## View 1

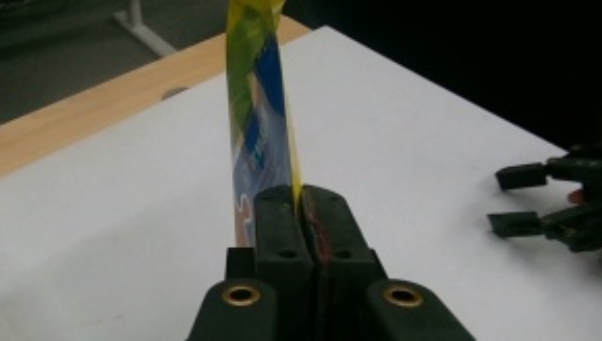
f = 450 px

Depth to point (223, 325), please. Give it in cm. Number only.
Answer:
6.3
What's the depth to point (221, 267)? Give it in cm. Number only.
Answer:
34.7
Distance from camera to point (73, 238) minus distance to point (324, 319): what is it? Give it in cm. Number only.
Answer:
25.9
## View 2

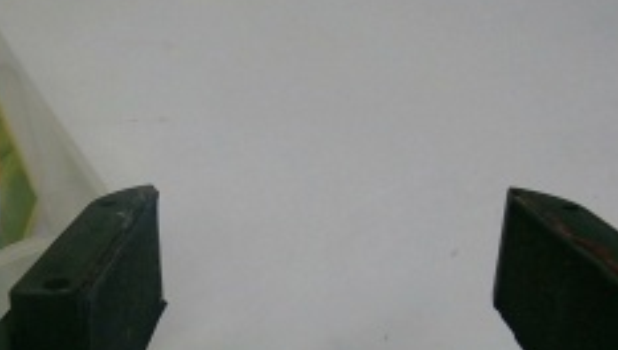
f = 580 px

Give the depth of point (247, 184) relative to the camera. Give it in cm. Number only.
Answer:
25.8
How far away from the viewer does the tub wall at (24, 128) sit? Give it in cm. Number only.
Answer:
21.9
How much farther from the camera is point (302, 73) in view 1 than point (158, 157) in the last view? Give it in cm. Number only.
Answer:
28.7
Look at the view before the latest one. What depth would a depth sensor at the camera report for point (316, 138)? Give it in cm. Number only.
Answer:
47.2
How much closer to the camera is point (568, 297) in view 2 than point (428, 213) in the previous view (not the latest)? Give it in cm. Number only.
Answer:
34.1
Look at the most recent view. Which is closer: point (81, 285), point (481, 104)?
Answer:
point (81, 285)
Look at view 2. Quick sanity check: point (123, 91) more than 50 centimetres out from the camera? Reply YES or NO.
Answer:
NO.
